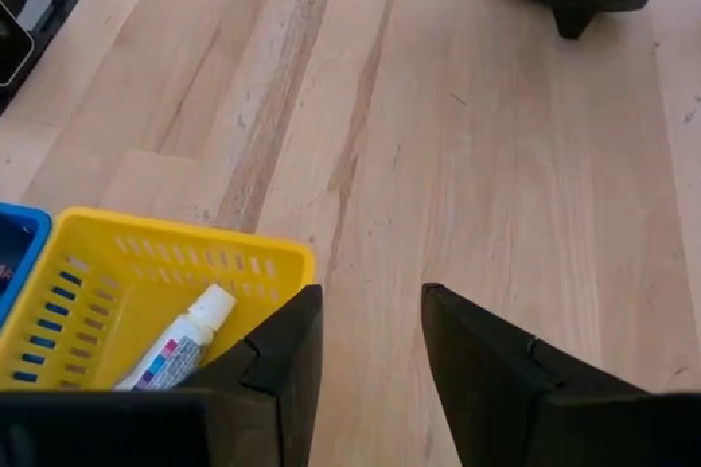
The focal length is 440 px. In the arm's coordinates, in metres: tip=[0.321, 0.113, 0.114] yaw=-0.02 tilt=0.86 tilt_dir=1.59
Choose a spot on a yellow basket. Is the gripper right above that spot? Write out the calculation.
Yellow basket: pixel (128, 267)
Spot straight below the gripper: (360, 380)
Error right in the image ~ -0.112 m
Error up in the image ~ 0.049 m
Image right, in the arm's axes = (cos(yaw), sin(yaw)) = (cos(-0.02), sin(-0.02)) = (1.000, -0.020)
Image up, in the arm's axes = (-sin(yaw), cos(yaw)) = (0.020, 1.000)
Move = error right * image right + error up * image up = -0.112 * (1.000, -0.020) + 0.049 * (0.020, 1.000) = (-0.111, 0.051) m
New position = tip + move = (0.321, 0.113) + (-0.111, 0.051) = (0.210, 0.164) m
Distance to move = sqrt((-0.111)**2 + 0.051**2) = 0.122 m
Lined up (within 0.02 m)? 0.122 >= 0.02, so no
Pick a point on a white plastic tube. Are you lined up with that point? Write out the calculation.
White plastic tube: pixel (170, 361)
Spot straight below the gripper: (360, 380)
Error right in the image ~ -0.083 m
Error up in the image ~ 0.003 m
Image right, in the arm's axes = (cos(yaw), sin(yaw)) = (cos(-0.02), sin(-0.02)) = (1.000, -0.020)
Image up, in the arm's axes = (-sin(yaw), cos(yaw)) = (0.020, 1.000)
Move = error right * image right + error up * image up = -0.083 * (1.000, -0.020) + 0.003 * (0.020, 1.000) = (-0.083, 0.005) m
New position = tip + move = (0.321, 0.113) + (-0.083, 0.005) = (0.238, 0.118) m
Distance to move = sqrt((-0.083)**2 + 0.005**2) = 0.083 m
Lined up (within 0.02 m)? 0.083 >= 0.02, so no
